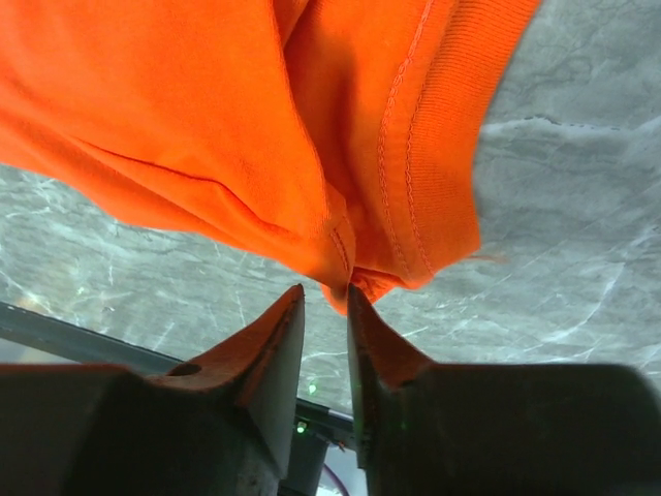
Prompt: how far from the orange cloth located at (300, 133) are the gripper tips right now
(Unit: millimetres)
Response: approximately 64 mm

